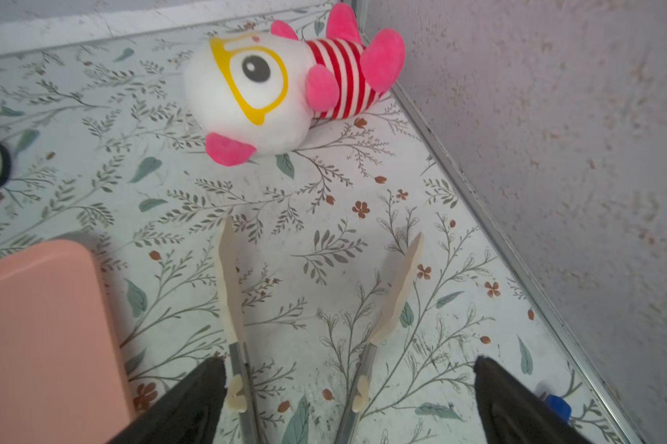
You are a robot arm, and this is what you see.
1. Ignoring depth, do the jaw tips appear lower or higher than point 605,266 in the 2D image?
Lower
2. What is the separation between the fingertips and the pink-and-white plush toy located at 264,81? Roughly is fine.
0.20 m
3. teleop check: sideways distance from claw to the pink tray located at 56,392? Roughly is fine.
Left by 0.19 m
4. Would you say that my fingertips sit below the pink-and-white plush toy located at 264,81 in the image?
Yes
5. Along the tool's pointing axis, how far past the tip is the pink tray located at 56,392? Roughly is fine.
0.05 m
